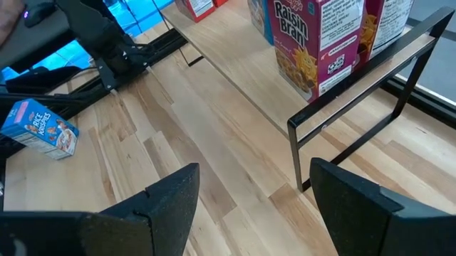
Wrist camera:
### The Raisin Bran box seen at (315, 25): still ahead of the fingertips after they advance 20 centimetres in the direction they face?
No.

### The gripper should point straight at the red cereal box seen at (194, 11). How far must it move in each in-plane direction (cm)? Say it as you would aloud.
Left by eight centimetres and up by ten centimetres.

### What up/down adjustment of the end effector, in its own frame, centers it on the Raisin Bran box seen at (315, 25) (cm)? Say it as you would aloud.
Up by seven centimetres.

